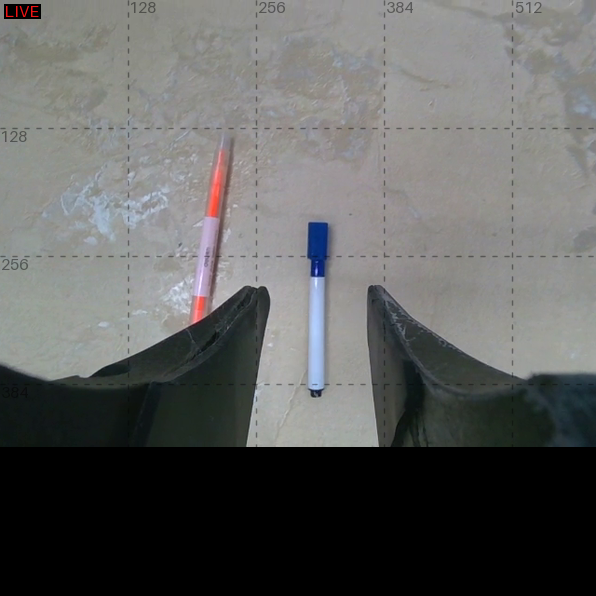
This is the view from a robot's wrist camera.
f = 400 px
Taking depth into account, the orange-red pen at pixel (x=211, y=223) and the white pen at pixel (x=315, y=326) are 3.6 inches apart.
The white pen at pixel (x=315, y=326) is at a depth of 9.6 inches.
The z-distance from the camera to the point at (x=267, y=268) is 10.0 inches.
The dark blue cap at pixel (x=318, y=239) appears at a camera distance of 9.6 inches.
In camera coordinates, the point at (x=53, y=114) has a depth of 10.9 inches.
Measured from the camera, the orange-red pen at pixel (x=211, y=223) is 10.2 inches away.
